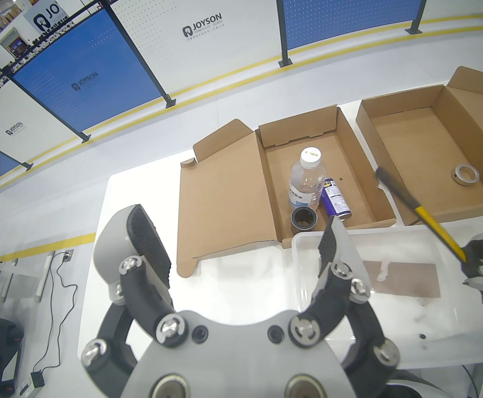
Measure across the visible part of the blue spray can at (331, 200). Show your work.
Actual size ≈ 4.3 cm
Opposite edges: (323, 205), (342, 195)
Size in pixels = √((342 − 323)² + (205 − 195)²) = 21 px
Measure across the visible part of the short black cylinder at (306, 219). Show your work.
Actual size ≈ 5.0 cm
Opposite edges: (292, 211), (315, 225)
Size in pixels = √((315 − 292)² + (225 − 211)²) = 27 px
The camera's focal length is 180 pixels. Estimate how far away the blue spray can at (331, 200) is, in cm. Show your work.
Distance from the camera = focal length × actual size ÷ size in pixels = 180 × 4.3 ÷ 21 = 36.9 cm
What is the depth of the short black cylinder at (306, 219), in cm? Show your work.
Distance from the camera = focal length × actual size ÷ size in pixels = 180 × 5.0 ÷ 27 = 33.3 cm
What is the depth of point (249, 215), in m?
0.403
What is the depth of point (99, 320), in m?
0.462
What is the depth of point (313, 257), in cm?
36.7
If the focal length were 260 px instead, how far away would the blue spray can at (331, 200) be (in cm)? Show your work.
Distance from the camera = focal length × actual size ÷ size in pixels = 260 × 4.3 ÷ 21 = 53.2 cm
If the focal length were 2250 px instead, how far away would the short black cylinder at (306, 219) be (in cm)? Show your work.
Distance from the camera = focal length × actual size ÷ size in pixels = 2250 × 5.0 ÷ 27 = 416.7 cm
